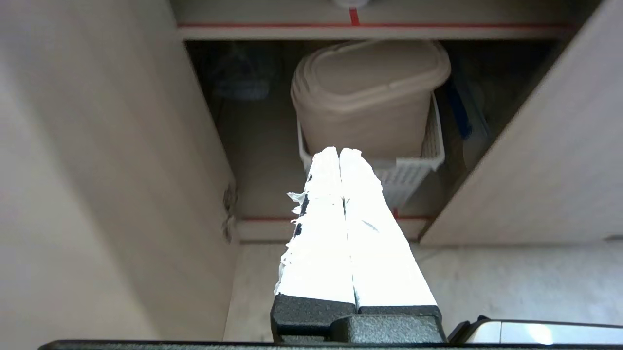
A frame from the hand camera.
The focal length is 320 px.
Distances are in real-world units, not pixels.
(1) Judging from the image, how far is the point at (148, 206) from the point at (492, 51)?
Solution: About 73.0 cm, straight-line.
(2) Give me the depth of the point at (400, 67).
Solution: About 48.6 cm from the camera.
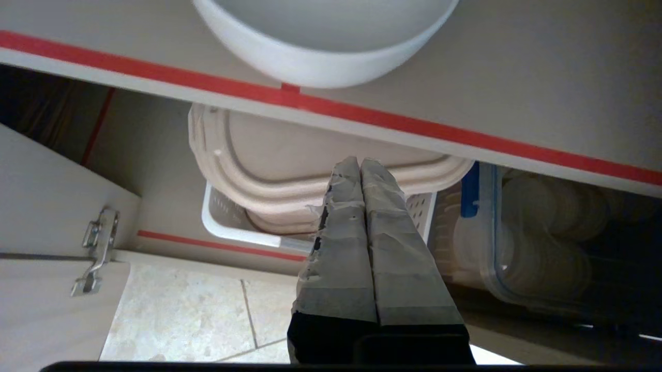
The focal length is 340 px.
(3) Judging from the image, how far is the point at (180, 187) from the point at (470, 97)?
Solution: About 49.6 cm, straight-line.
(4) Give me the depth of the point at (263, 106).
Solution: About 17.6 cm from the camera.
